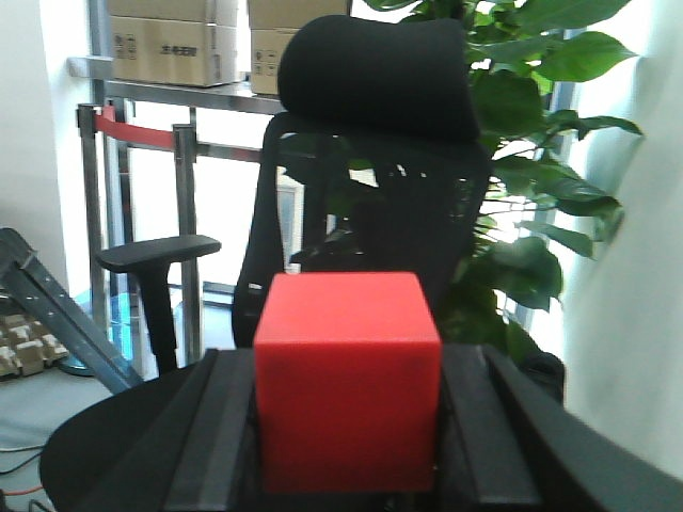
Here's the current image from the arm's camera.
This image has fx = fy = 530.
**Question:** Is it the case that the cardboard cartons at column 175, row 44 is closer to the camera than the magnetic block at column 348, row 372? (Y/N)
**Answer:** N

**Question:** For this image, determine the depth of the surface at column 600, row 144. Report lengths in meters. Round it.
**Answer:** roughly 1.42 m

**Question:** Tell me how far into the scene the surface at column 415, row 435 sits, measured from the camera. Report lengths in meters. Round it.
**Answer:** roughly 0.09 m

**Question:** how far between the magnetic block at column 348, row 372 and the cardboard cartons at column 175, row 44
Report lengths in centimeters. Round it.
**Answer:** roughly 144 cm

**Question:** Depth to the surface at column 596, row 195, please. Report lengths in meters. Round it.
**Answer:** roughly 1.23 m

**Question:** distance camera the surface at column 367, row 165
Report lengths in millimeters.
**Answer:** roughly 940 mm

